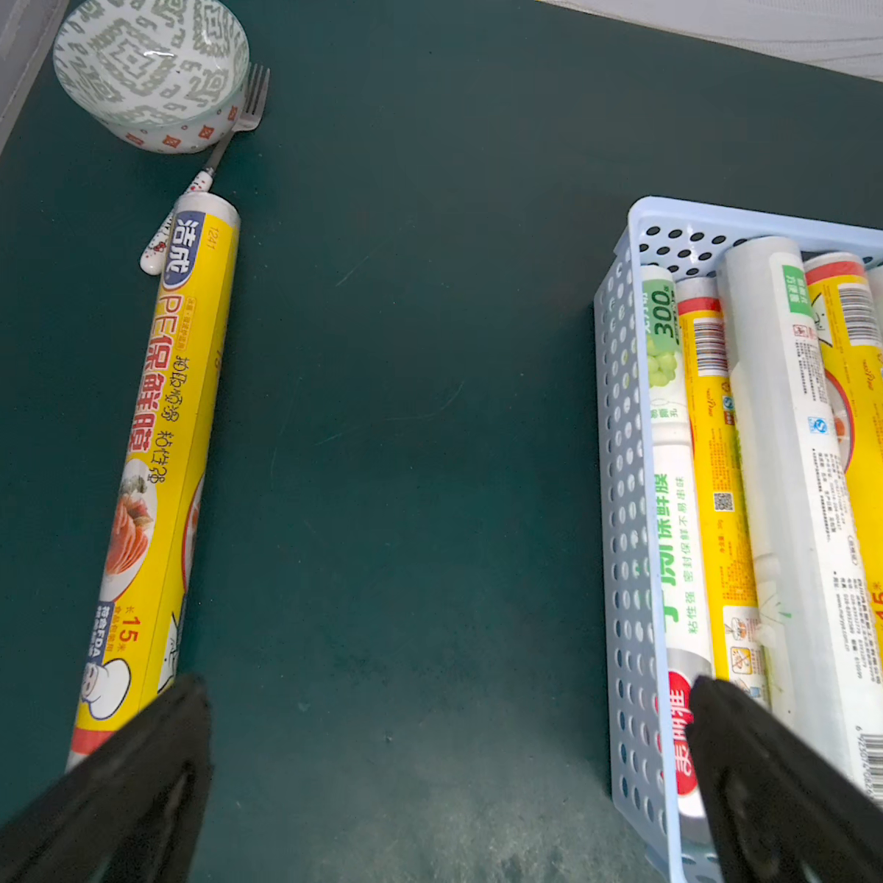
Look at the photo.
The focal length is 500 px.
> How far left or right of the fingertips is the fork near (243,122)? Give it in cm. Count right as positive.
-16.0
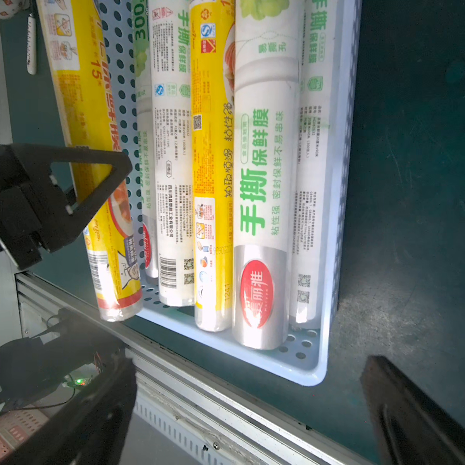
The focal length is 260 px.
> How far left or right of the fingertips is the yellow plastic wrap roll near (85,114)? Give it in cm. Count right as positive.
-12.3
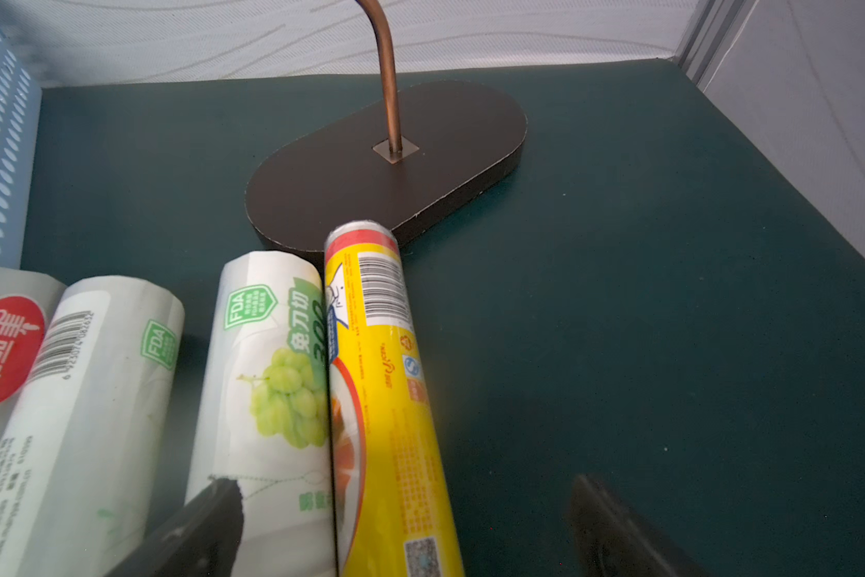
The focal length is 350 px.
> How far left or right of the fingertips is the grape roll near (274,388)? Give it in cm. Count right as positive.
-5.3
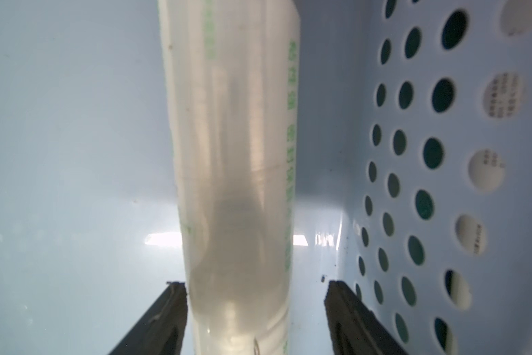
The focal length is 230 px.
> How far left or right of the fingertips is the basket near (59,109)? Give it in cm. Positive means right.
-10.1
